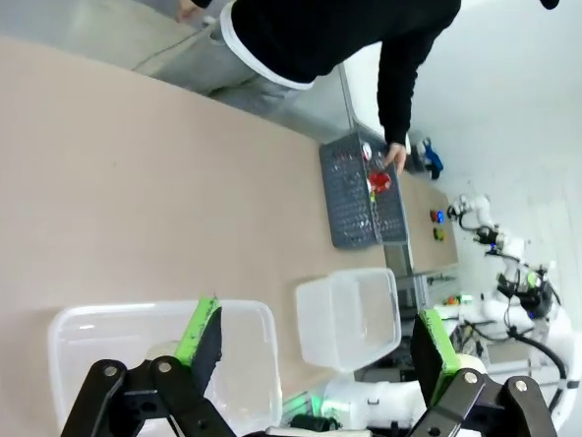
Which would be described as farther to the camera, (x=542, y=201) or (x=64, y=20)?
(x=542, y=201)

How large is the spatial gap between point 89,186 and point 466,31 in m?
2.05

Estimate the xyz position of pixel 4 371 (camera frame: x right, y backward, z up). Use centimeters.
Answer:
(-34.5, -29.9, -18.2)

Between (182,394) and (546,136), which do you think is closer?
(182,394)

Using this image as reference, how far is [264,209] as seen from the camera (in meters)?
0.86

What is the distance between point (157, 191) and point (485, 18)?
195.0 centimetres

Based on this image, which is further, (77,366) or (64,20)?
(64,20)

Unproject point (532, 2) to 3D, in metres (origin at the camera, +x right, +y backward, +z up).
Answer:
(1.305, -1.353, 1.179)

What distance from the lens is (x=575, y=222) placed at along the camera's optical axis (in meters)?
1.75

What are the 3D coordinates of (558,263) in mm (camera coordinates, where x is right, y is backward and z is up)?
(1694, -1796, -274)

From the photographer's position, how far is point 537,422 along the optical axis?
0.236 ft

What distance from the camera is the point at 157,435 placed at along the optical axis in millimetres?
445

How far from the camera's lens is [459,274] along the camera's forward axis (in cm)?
213.5

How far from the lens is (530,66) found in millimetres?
1685

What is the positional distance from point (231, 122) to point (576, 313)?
2256mm

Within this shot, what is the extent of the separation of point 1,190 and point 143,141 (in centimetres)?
29.6

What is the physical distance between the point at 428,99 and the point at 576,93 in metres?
1.08

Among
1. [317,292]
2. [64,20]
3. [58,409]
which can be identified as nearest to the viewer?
[58,409]

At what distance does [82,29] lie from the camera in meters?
1.17

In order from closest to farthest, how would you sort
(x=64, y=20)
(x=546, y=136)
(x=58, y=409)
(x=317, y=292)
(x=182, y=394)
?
(x=182, y=394) → (x=58, y=409) → (x=317, y=292) → (x=64, y=20) → (x=546, y=136)

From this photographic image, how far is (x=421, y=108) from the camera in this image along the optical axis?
7.187 ft

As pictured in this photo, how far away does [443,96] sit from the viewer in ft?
6.80

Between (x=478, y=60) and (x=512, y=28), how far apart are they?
31.8 centimetres
